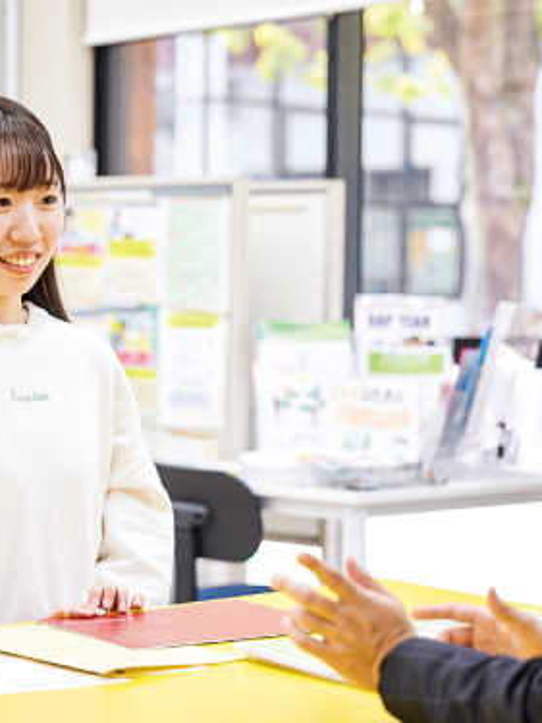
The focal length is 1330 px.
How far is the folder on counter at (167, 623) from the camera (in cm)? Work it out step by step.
Edges: (69, 631), (282, 610)
Physical size ~ 24.1 cm
Size in the image = sqrt((282 - 69)**2 + (631 - 610)**2) = 214 px
Depth = focal length * physical size / size in the image = 1330 * 24.1 / 214 = 149.8 cm
